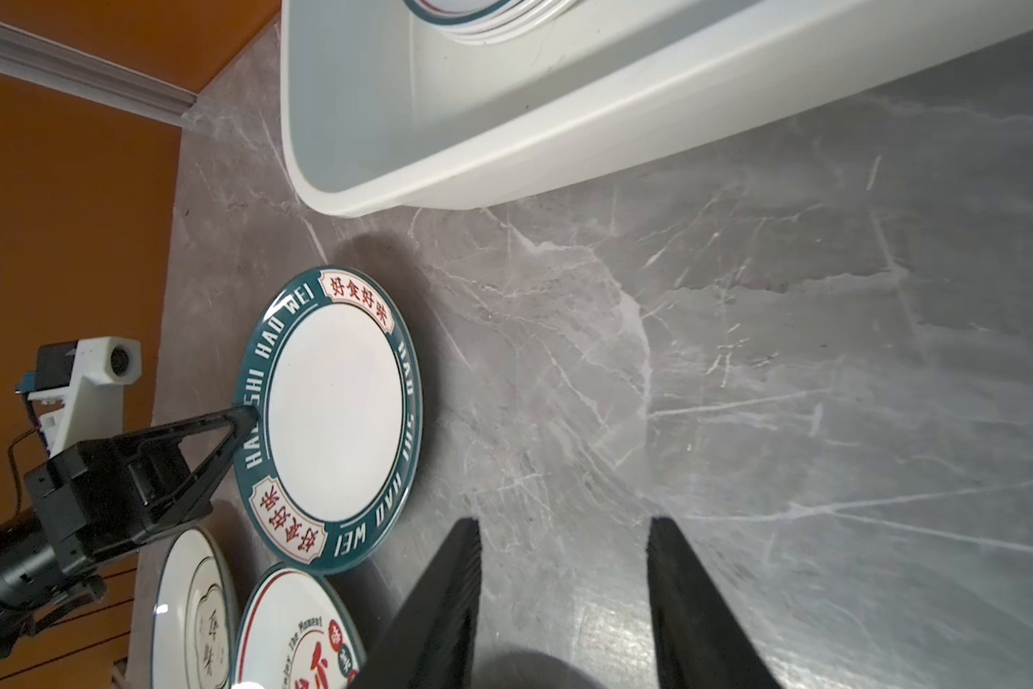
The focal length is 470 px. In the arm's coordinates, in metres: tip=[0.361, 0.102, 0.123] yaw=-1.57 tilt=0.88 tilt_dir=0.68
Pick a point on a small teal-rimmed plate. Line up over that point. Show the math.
Small teal-rimmed plate: at (326, 458)
Going straight down, the gripper lands at: (728, 456)
Error right in the image ≈ -0.268 m
Error up in the image ≈ -0.025 m
Image right, in the arm's axes = (cos(yaw), sin(yaw)) = (cos(-1.57), sin(-1.57)) = (0.001, -1.000)
Image up, in the arm's axes = (-sin(yaw), cos(yaw)) = (1.000, 0.001)
Move = error right × image right + error up × image up = -0.268 × (0.001, -1.000) + (-0.025) × (1.000, 0.001) = (-0.025, 0.268) m
Target = tip + move = (0.361, 0.102) + (-0.025, 0.268) = (0.336, 0.370) m
Length of the move = √((-0.025)² + 0.268²) = 0.269 m
Lined up before moving (within 0.02 m)? 0.269 ≥ 0.02, so no
